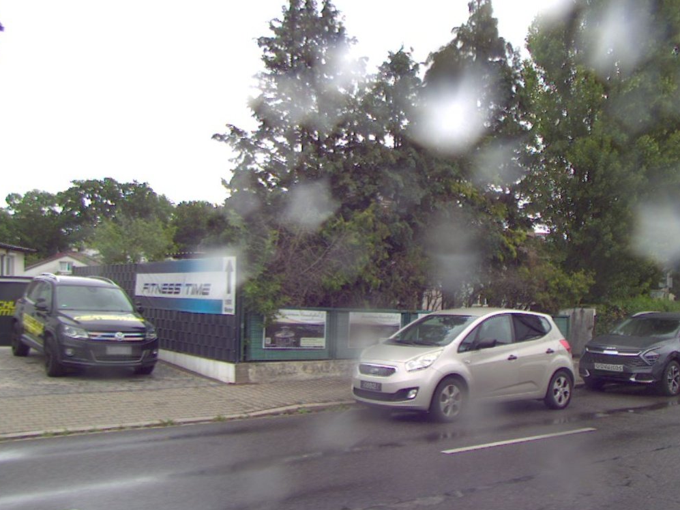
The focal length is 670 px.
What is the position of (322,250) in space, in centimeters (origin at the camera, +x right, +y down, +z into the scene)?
(-35, -7, 1331)

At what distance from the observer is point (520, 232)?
18.0 meters

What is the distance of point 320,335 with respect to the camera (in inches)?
516

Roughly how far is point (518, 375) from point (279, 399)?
3.74 m

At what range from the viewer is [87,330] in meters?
11.2

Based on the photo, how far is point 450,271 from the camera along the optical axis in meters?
15.5

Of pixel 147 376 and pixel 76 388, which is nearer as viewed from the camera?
pixel 76 388

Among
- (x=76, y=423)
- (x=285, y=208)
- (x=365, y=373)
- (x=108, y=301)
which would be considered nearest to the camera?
(x=76, y=423)

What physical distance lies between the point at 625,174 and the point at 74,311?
1475 cm

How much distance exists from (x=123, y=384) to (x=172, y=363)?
263cm

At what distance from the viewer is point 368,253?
47.5 ft

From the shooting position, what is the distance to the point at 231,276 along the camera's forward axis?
39.5 ft

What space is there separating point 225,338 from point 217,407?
289 cm

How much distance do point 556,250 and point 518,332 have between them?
27.9 ft

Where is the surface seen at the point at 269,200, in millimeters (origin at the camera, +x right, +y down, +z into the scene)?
(-1410, -1020, 13461)

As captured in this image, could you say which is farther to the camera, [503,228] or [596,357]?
[503,228]

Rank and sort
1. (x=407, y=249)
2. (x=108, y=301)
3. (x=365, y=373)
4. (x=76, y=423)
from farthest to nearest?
(x=407, y=249), (x=108, y=301), (x=365, y=373), (x=76, y=423)

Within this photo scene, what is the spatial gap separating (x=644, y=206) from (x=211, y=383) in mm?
14273

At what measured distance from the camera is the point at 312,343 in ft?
42.7

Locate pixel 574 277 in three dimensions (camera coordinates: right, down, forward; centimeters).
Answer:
(624, 59, 1784)

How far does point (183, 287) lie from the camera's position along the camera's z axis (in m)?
13.6

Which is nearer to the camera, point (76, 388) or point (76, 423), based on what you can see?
point (76, 423)

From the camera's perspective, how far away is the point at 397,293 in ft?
49.1
